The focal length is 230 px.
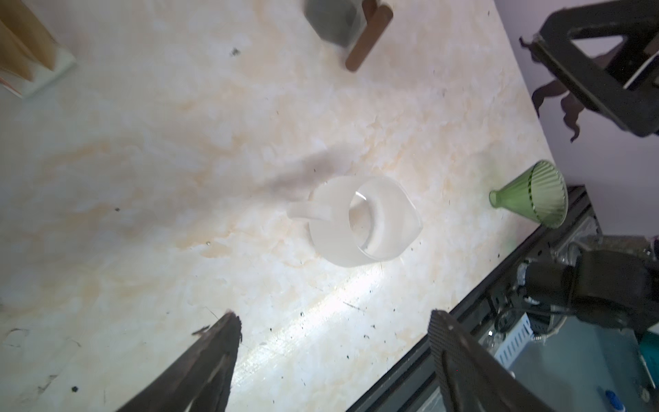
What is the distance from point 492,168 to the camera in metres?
0.422

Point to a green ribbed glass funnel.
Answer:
(534,196)

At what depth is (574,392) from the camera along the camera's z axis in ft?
1.386

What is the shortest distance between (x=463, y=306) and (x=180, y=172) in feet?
1.355

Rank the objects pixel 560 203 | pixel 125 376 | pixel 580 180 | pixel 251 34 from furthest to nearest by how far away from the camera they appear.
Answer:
pixel 580 180 → pixel 560 203 → pixel 251 34 → pixel 125 376

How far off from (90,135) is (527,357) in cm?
65.2

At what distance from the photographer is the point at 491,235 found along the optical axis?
15.70 inches

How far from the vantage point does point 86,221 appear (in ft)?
0.660

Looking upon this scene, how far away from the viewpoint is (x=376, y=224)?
0.312m

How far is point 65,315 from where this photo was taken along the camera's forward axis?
0.620 ft

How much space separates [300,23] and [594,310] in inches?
20.44

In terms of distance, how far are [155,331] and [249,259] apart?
0.318 feet

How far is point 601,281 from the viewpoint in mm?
297

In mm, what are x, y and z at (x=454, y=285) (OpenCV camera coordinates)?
(185, 128, 352)

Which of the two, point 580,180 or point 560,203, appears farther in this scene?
point 580,180

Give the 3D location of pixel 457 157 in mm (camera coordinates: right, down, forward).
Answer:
(211, -61, 391)

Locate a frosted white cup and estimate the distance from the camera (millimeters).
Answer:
(364, 220), 307 millimeters

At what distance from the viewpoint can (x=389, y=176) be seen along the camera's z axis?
1.097ft

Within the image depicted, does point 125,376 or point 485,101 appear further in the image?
point 485,101
